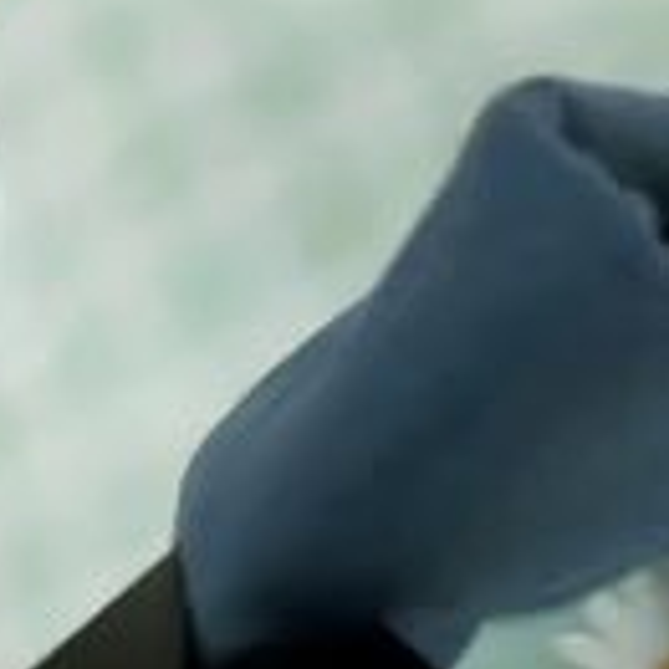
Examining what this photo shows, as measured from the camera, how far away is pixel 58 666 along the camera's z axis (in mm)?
136

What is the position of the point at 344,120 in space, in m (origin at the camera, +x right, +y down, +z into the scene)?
(0.005, -0.108, 0.591)

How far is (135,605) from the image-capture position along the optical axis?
0.16 metres

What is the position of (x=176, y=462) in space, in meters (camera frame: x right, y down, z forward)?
(-0.085, 0.068, 0.621)

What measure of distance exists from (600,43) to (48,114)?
0.31m

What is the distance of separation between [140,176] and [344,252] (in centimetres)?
13.3

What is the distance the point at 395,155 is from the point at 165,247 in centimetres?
13.6

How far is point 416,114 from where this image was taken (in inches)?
22.38

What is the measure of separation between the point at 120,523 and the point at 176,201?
0.18 m

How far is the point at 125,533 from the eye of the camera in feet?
2.08

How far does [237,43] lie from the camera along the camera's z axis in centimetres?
61.9

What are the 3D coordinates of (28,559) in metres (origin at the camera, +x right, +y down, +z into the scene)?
(-0.176, 0.130, 0.660)

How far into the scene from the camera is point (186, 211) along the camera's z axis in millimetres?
617

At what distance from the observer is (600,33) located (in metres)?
0.54

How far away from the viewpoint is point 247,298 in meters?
0.61

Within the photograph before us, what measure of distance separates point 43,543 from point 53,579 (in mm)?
21

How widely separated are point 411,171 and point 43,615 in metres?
0.33

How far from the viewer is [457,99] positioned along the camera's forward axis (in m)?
0.56
